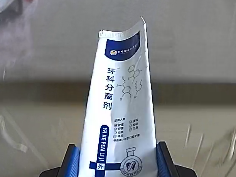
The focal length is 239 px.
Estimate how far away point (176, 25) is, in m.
0.323
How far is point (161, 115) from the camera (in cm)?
32.6
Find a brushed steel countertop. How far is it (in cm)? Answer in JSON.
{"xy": [159, 20], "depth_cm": 33.8}
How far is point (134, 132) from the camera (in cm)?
12.0
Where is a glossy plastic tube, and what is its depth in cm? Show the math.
Position in the image: (120, 129)
Endpoints: (80, 144), (156, 144)
Apparent span = 156 - 80 = 76 px
Actual span ~ 3.9 cm
Distance from the camera = focal length * actual span / apparent span = 239 * 3.9 / 76 = 12.3 cm
